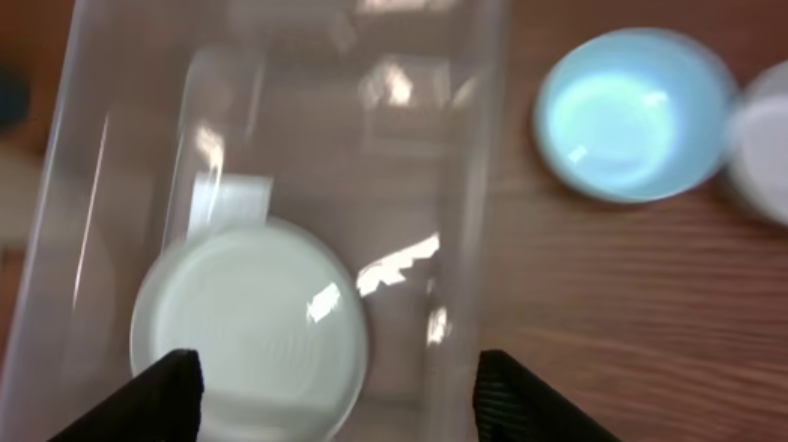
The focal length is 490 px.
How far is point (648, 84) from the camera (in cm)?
36.9
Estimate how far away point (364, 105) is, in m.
0.415
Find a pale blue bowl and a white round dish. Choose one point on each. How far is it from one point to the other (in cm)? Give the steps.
Pale blue bowl: at (635, 110), depth ~ 37.2 cm
White round dish: at (778, 142), depth ~ 35.1 cm
Gap in the image plane ~ 9.5 cm
Depth gap = 37.2 - 35.1 = 2.1 cm
Straight-line distance = sqrt(gap in the image plane**2 + depth gap**2) = sqrt(9.5**2 + 2.1**2) = 9.7 cm
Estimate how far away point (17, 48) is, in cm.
49.8
